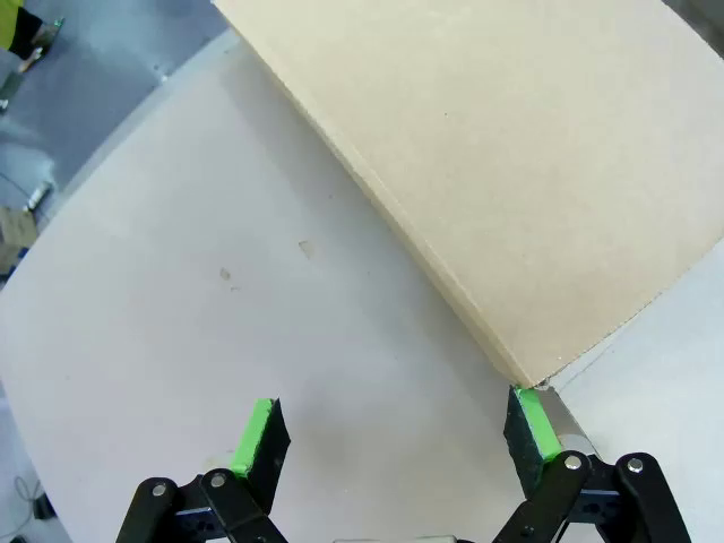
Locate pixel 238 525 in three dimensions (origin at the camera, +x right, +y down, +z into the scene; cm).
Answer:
(-2.7, 5.5, 7.7)

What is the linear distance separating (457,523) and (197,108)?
0.356m

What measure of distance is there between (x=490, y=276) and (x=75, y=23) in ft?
7.862

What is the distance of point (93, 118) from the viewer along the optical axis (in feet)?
4.526

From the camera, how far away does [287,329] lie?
0.837 feet

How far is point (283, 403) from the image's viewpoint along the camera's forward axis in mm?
250

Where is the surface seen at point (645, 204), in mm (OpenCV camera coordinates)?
(108, -28, 129)

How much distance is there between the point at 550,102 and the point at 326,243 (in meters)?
0.160

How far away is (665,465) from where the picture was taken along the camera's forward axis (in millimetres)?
198

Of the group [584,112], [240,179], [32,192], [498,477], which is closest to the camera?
[584,112]

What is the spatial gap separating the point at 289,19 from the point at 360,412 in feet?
0.716

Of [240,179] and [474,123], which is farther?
[240,179]

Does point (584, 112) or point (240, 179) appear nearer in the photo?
point (584, 112)

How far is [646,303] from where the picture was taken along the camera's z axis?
0.124m

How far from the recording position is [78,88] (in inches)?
55.80

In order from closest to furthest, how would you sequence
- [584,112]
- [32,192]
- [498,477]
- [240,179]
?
1. [584,112]
2. [498,477]
3. [240,179]
4. [32,192]

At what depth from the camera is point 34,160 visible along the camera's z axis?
1.431 meters

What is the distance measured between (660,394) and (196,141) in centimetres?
37.6

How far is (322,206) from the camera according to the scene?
0.857 ft

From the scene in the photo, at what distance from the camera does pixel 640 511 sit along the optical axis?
0.065 meters

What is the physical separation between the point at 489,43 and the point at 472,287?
0.331ft

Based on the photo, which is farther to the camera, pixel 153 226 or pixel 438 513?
pixel 153 226

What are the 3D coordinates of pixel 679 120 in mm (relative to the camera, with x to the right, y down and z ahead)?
(135, -67, 128)
